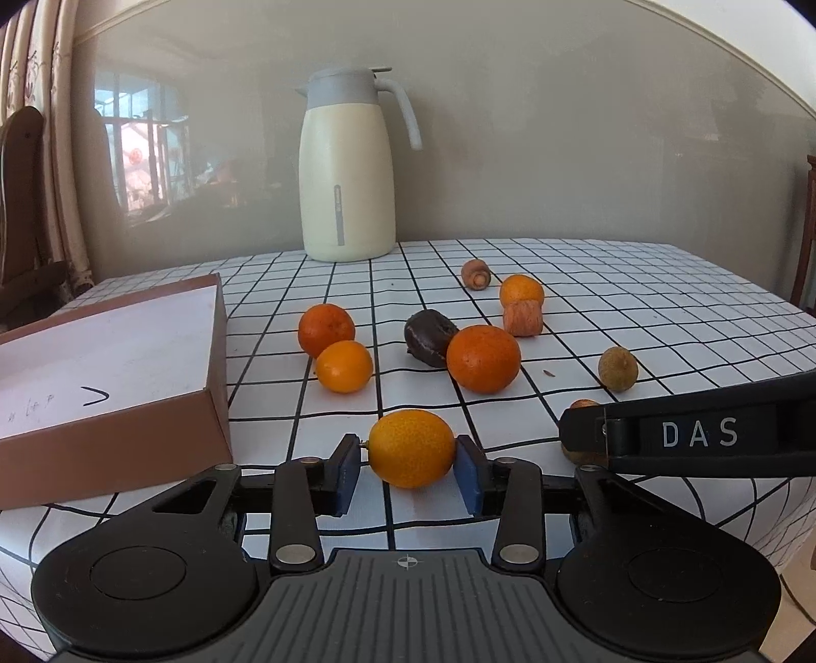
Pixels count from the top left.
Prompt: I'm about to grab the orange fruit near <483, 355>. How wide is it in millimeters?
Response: ~43 millimetres

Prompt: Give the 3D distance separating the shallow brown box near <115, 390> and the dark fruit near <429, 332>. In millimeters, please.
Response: ~236 millimetres

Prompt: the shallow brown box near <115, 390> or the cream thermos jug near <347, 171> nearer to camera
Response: the shallow brown box

